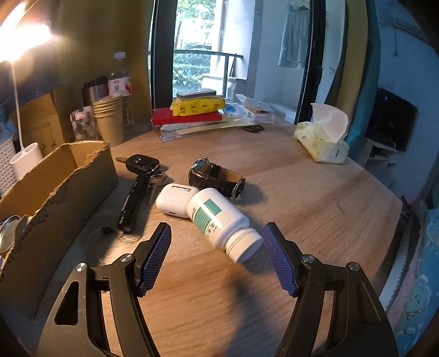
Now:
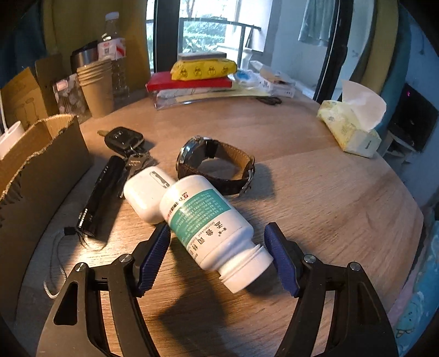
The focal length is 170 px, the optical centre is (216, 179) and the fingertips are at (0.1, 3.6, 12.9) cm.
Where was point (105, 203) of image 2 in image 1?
[138, 208]
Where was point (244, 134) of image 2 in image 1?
[235, 157]
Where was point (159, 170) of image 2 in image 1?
[178, 183]
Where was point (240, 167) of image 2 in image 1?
[234, 182]
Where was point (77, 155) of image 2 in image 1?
[107, 174]
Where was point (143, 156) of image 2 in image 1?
[162, 176]
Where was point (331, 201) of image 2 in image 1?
[306, 197]
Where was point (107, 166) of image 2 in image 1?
[136, 182]
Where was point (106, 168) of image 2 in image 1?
[135, 183]
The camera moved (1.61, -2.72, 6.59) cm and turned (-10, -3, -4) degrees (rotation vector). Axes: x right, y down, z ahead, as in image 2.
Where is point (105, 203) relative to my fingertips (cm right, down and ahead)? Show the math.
In image 1: (138, 208)
Lens distortion: too large to triangulate
Depth by eye ~ 13.0 cm
Right of the camera ~ -10.2 cm
Down from the camera ~ 2.2 cm
Offset = (right, down, depth) - fingertips = (-10.2, 2.2, 13.0) - (0.1, 3.6, 12.9) = (-10.3, -1.4, 0.1) cm
Between the fingers? no
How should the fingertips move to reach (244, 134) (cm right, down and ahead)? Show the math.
In image 1: (235, 157)
Lens distortion: small
Without the rotation = (235, 157) rotated by (10, 3, 4) degrees = (248, 127)
Disparity in y = 127 - 134 = -7 px, too small to triangulate
Depth by eye ~ 23.1 cm
Right of the camera ~ 3.9 cm
Down from the camera ~ -6.3 cm
Offset = (right, down, depth) - fingertips = (3.9, -6.3, 23.1) - (0.1, 3.6, 12.9) = (3.8, -9.9, 10.2) cm
Between the fingers? no
